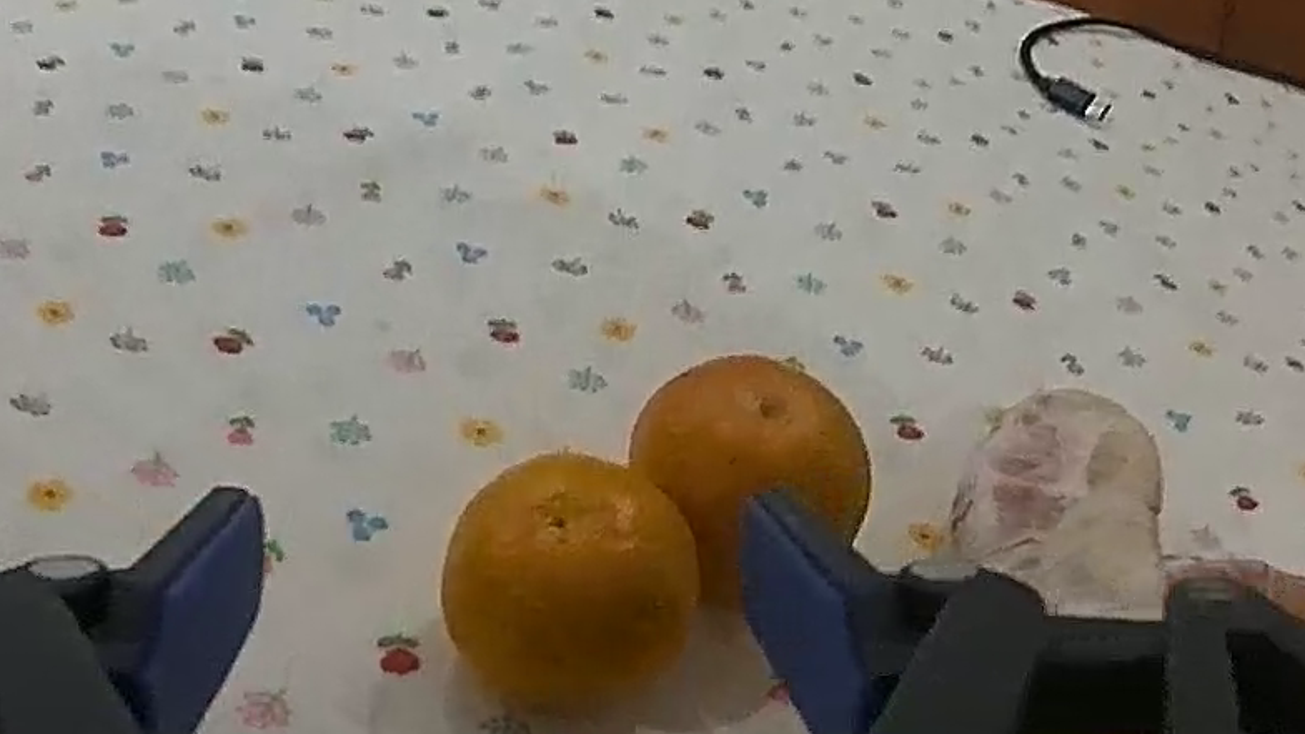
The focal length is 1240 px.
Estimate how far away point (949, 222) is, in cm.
32.9
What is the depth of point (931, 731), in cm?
7.5
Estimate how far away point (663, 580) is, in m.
0.175
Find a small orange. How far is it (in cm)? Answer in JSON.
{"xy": [573, 568], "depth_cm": 17.0}
